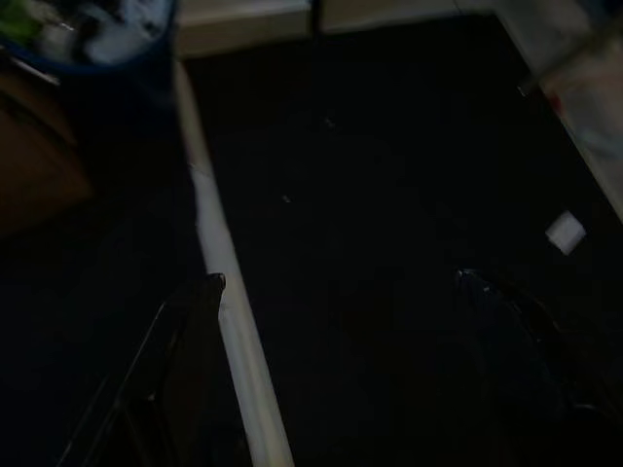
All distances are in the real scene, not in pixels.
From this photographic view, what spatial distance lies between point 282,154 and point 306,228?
0.187 meters

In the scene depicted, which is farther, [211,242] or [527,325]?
[211,242]

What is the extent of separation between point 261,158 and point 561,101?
0.781 m

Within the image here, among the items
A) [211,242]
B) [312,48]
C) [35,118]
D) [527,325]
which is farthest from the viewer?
[312,48]

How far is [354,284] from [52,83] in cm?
64.6

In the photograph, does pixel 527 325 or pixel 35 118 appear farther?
pixel 35 118

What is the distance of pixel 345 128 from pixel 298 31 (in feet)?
0.984

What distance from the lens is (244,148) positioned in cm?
91.2

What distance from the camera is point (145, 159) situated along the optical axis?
893 millimetres

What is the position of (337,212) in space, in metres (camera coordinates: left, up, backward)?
(-0.053, 0.036, -0.871)

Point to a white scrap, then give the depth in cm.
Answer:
[565, 233], 88.0 cm

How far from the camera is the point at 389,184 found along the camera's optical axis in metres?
0.899

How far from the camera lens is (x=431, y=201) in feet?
2.917

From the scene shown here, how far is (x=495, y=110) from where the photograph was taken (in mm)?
989

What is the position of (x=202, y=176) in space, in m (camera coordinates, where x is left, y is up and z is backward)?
(0.244, 0.117, -0.882)

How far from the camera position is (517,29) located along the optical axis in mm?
1102

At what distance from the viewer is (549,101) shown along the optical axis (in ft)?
3.321

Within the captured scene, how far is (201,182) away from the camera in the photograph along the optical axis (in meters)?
0.877
